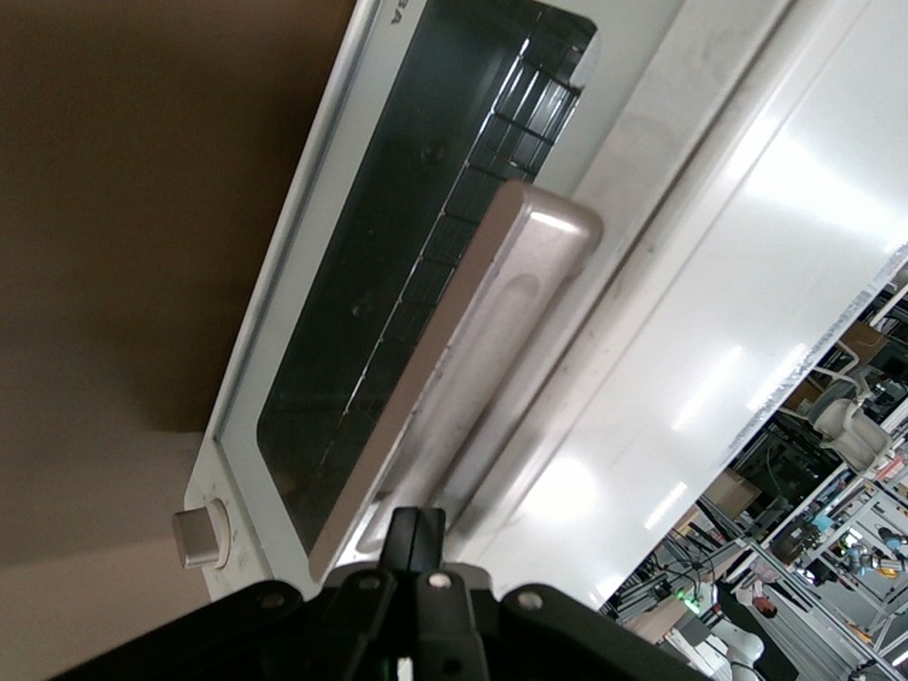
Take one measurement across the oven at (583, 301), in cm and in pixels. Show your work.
True size ~ 29.1 cm
Opposite edges: (253, 297), (863, 306)
Apparent size = sqrt((863 - 253)**2 + (306 - 297)**2) = 610 px
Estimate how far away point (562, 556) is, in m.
0.222
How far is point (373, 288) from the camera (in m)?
0.251
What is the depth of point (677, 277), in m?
0.133
